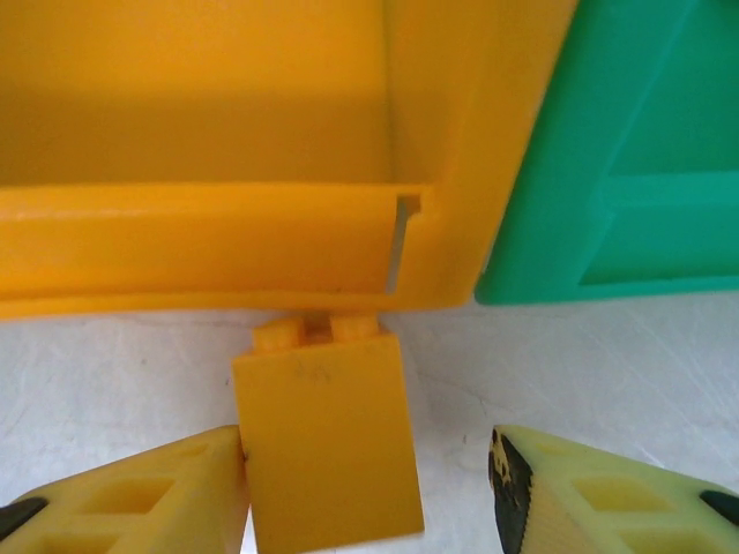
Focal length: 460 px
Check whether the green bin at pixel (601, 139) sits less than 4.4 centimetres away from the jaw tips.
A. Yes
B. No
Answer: B.
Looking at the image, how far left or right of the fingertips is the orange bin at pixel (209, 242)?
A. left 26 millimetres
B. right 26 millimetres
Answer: A.
